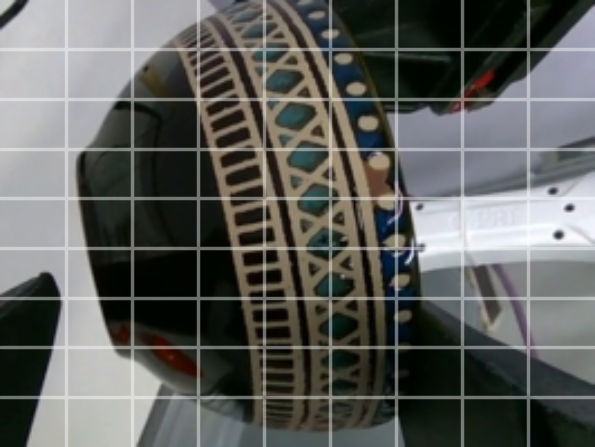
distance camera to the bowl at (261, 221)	10.9 centimetres
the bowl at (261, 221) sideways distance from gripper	right 0.9 centimetres
